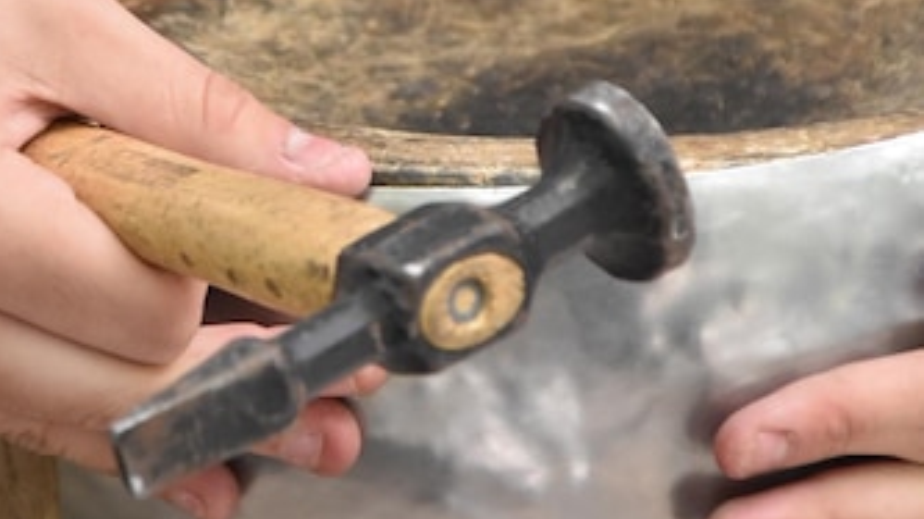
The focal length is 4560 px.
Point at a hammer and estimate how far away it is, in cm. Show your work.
Position in the image: (362, 262)
Opposite edges: (112, 428), (689, 195)
Size in the image = √((689 − 112)² + (428 − 195)²) = 622 px
Physical size ≈ 11.7 cm
Distance = focal length × physical size ÷ size in the image = 4560 × 11.7 ÷ 622 = 85.8 cm
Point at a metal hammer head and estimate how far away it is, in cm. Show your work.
Position in the image: (620, 179)
Opposite edges: (575, 92), (667, 267)
Size in the image = √((667 − 575)² + (267 − 92)²) = 198 px
Physical size ≈ 3.7 cm
Distance = focal length × physical size ÷ size in the image = 4560 × 3.7 ÷ 198 = 85.2 cm
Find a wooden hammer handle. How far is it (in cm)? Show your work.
Position in the image: (212, 217)
Opposite edges: (26, 151), (334, 262)
Size in the image = √((334 − 26)² + (262 − 151)²) = 327 px
Physical size ≈ 6.5 cm
Distance = focal length × physical size ÷ size in the image = 4560 × 6.5 ÷ 327 = 90.6 cm
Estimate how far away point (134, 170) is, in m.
0.96
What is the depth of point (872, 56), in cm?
116.5
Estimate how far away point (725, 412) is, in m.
1.05
